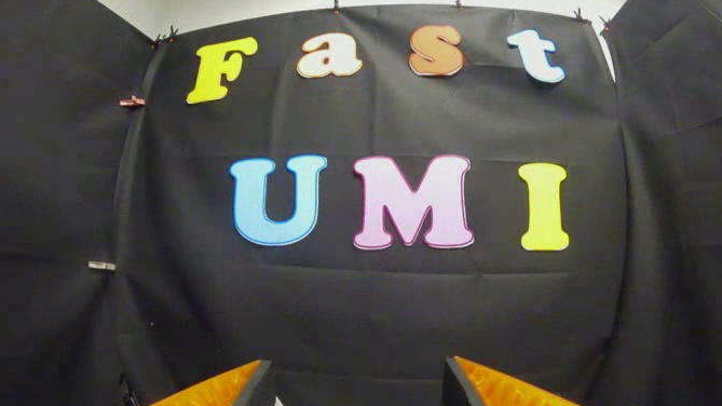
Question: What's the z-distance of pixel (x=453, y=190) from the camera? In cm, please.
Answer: about 106.2 centimetres

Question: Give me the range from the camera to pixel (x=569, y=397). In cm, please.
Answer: about 84.3 centimetres

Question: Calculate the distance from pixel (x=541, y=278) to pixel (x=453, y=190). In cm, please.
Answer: about 41.0 centimetres

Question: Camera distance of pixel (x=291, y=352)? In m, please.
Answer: about 0.967 metres

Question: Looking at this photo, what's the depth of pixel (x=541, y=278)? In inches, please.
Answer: about 37.0 inches

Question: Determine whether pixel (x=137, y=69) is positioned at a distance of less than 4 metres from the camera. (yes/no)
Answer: yes

